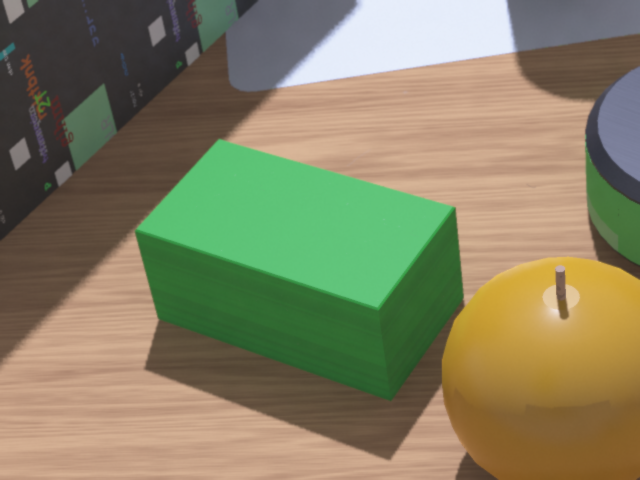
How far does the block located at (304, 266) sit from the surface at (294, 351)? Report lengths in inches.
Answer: 1.3 in
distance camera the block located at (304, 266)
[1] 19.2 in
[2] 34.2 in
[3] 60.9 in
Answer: 1
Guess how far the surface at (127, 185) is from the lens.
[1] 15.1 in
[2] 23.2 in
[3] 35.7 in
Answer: 2
